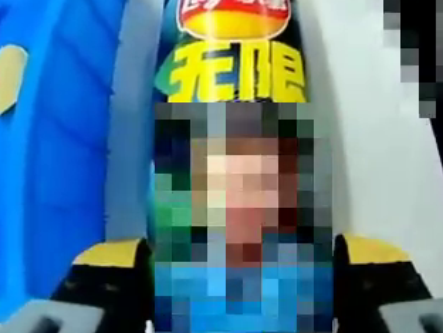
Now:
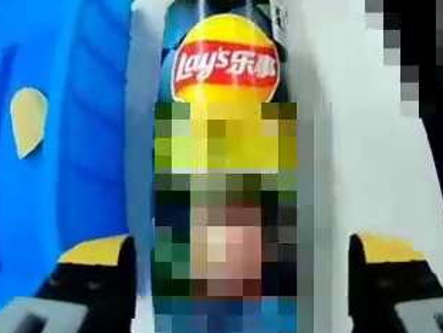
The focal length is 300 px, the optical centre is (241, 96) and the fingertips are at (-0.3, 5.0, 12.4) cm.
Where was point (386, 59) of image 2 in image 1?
[387, 41]
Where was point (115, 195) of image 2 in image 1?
[99, 164]
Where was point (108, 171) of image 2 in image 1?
[92, 134]
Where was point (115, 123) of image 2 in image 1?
[105, 84]
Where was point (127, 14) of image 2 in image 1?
out of view
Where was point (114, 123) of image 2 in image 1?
[104, 83]
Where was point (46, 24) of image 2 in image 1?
out of view
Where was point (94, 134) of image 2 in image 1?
[82, 89]
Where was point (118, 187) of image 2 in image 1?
[102, 155]
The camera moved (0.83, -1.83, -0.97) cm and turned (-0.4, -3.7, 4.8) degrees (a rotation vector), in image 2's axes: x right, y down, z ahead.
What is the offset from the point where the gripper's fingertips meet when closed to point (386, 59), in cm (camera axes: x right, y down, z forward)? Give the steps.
Match in image 1: (387, 41)
Lens distortion: too large to triangulate
Depth: about 17.6 cm
Right of the camera: about 9.4 cm
Down from the camera: about -2.4 cm
Offset = (right, down, depth) - fingertips = (9.4, -2.4, 17.6) - (-0.3, 5.0, 12.4) = (9.7, -7.4, 5.2) cm
Would closing now pinch that exact spot? no
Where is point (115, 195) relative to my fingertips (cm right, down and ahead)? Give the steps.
Match in image 1: (99, 164)
Lens distortion: too large to triangulate
Depth: about 15.1 cm
Right of the camera: about -7.0 cm
Down from the camera: about 5.6 cm
Offset = (right, down, depth) - fingertips = (-7.0, 5.6, 15.1) - (-0.3, 5.0, 12.4) = (-6.7, 0.6, 2.7) cm
Would closing now pinch that exact spot? no
